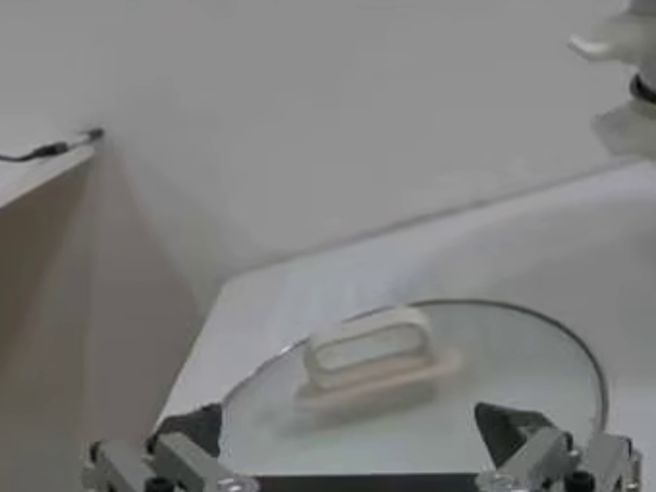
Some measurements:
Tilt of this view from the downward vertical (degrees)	71
